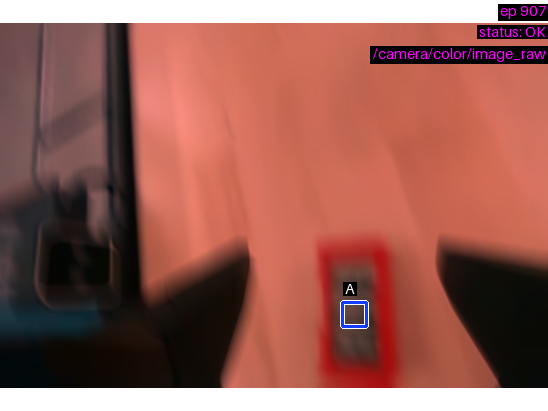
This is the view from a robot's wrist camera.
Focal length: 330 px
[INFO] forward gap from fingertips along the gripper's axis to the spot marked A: 0.029 metres
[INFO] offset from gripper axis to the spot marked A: right 0.007 metres and down 0.045 metres
